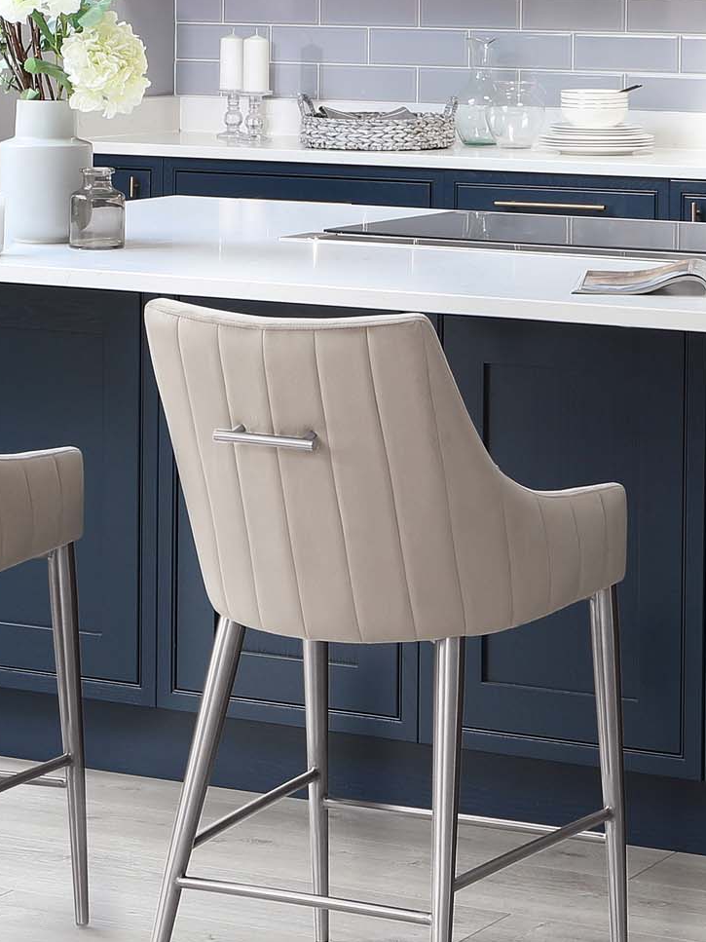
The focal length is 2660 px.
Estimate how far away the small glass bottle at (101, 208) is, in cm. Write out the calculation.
Edges: (97, 166), (97, 250)
Physical size ~ 14.5 cm
Apparent size = 250 - 166 = 84 px
Distance = focal length * physical size / apparent size = 2660 * 14.5 / 84 = 459.2 cm
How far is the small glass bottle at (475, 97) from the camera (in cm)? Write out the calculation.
Edges: (473, 32), (475, 147)
Physical size ~ 32.6 cm
Apparent size = sqrt((475 - 473)**2 + (147 - 32)**2) = 115 px
Distance = focal length * physical size / apparent size = 2660 * 32.6 / 115 = 754.1 cm
